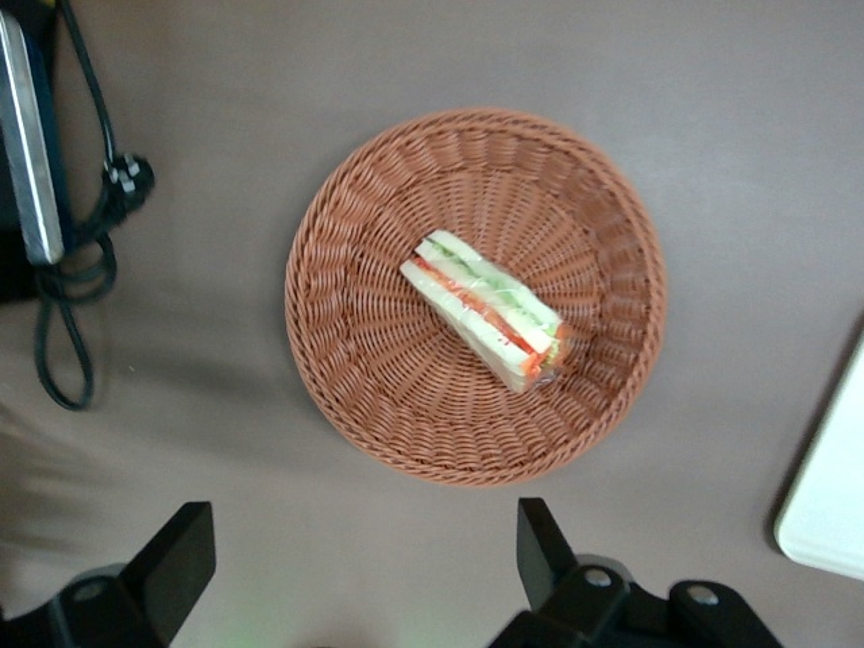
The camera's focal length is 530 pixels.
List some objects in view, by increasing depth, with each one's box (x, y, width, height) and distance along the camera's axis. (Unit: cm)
- wrapped sandwich: [401, 230, 169, 163], 33.8 cm
- brown wicker basket: [285, 109, 381, 377], 42.8 cm
- white plastic tray: [775, 335, 89, 244], 49.7 cm

